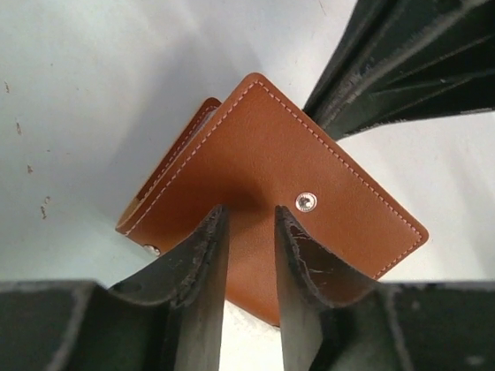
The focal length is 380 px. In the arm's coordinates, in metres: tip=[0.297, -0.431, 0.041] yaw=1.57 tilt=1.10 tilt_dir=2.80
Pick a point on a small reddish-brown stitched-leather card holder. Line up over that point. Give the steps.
Small reddish-brown stitched-leather card holder: pixel (254, 160)
Where the gripper would land: (247, 213)
Offset right in the image ≈ -0.001 m
Offset up in the image ≈ 0.021 m
Image right, in the arm's axes = (cos(yaw), sin(yaw)) = (cos(1.57), sin(1.57)) = (0.001, 1.000)
Image up, in the arm's axes = (-sin(yaw), cos(yaw)) = (-1.000, 0.001)
Move = offset right × image right + offset up × image up = -0.001 × (0.001, 1.000) + 0.021 × (-1.000, 0.001) = (-0.021, -0.001) m
Target = tip + move = (0.297, -0.431) + (-0.021, -0.001) = (0.276, -0.432) m
Distance to move = √((-0.021)² + (-0.001)²) = 0.021 m
Lined up already (within 0.02 m)? 0.021 ≥ 0.02, so no
